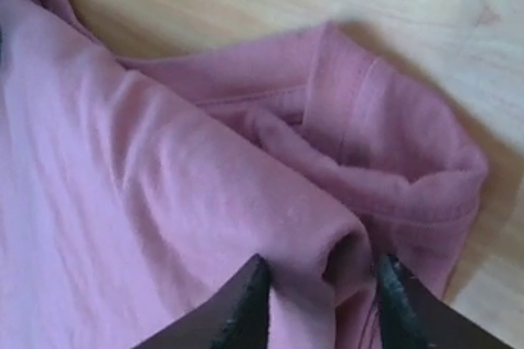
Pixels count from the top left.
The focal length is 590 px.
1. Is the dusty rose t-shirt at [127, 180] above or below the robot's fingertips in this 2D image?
above
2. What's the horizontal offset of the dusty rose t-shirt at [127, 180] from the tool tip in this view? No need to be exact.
left: 0.06 m
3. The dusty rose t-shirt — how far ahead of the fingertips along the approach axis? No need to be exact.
0.04 m
